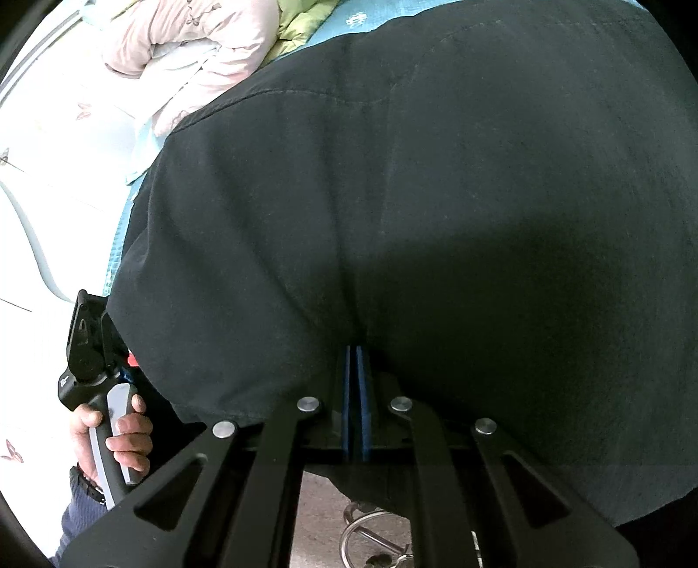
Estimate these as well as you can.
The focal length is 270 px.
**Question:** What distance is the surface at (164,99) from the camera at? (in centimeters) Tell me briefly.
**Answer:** Close to 43.2 cm.

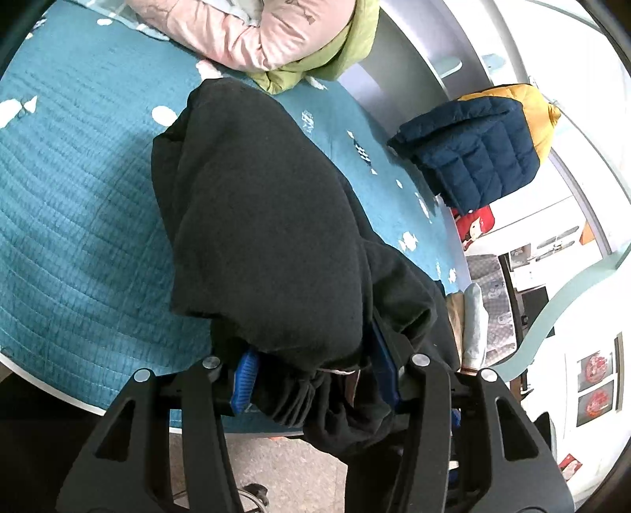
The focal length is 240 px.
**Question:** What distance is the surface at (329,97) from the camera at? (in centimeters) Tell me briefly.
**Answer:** Close to 73.0 cm.

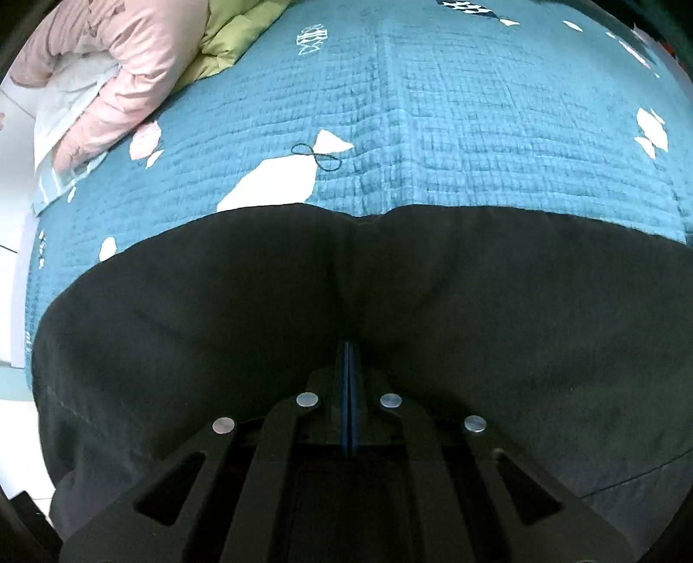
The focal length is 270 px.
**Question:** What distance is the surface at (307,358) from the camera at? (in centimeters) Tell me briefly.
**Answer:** Close to 12.1 cm.

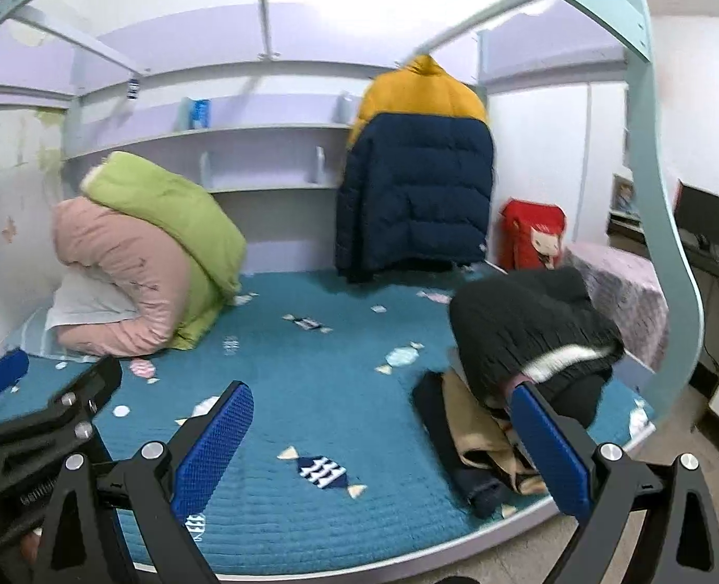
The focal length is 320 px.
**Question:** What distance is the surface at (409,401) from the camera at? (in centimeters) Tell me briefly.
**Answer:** Close to 62.5 cm.

